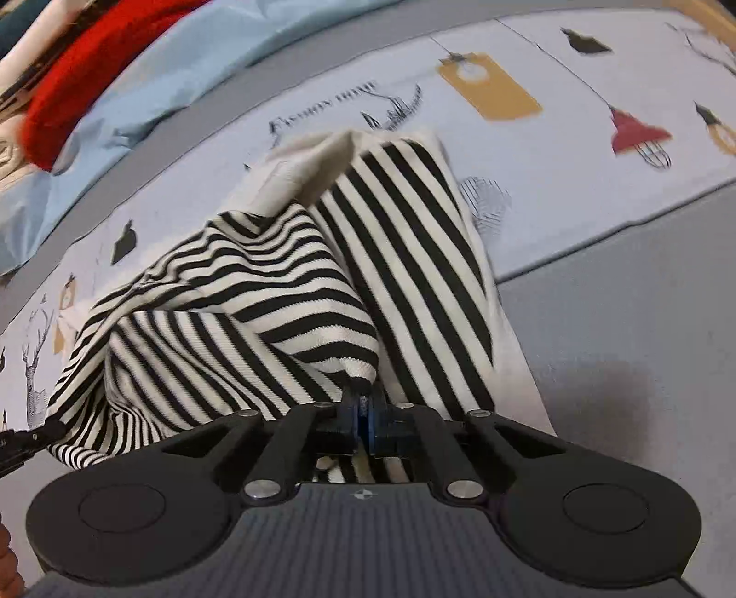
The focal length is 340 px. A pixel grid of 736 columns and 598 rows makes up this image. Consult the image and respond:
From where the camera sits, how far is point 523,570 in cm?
3.6

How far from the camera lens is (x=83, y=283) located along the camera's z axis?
14.48 inches

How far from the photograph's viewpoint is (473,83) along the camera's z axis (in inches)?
10.20

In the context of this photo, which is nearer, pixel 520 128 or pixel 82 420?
pixel 82 420

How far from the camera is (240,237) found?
206 mm

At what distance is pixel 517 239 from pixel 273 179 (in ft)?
0.53

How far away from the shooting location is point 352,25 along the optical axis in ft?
1.22

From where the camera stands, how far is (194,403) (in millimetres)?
154

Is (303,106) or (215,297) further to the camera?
(303,106)

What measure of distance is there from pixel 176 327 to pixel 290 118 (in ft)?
0.87

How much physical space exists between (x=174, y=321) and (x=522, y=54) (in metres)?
0.39

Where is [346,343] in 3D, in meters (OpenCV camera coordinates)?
(-0.008, 0.014, 0.143)

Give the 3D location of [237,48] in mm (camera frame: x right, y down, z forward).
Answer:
(-200, -403, 393)

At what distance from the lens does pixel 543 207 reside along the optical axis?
200 mm

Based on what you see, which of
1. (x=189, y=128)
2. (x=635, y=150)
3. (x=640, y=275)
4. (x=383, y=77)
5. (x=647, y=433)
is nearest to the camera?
(x=647, y=433)

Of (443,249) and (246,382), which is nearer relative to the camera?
(246,382)

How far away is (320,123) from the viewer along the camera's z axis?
0.980 ft

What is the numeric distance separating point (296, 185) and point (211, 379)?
13.1 centimetres

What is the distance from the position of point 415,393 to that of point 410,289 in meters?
0.06

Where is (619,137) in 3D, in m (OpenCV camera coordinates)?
(0.205, -0.138, 0.196)

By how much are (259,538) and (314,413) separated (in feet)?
0.17

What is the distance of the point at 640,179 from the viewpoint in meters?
0.18

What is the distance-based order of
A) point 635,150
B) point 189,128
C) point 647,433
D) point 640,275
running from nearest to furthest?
point 647,433, point 640,275, point 635,150, point 189,128
